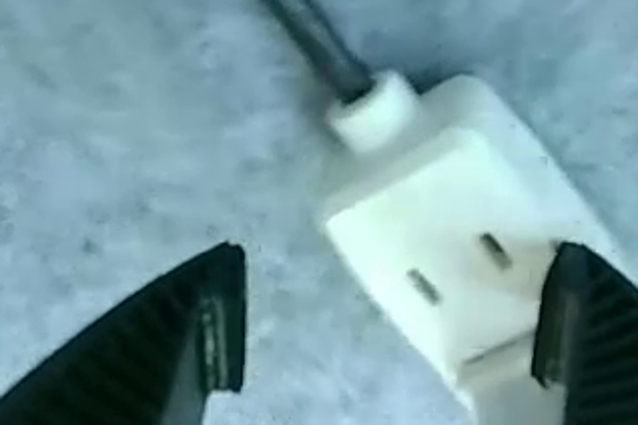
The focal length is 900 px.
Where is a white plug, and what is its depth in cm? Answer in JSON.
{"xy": [448, 211], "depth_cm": 11.7}
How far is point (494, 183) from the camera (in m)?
0.114
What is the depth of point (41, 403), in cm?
9.1
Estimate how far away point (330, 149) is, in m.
0.135
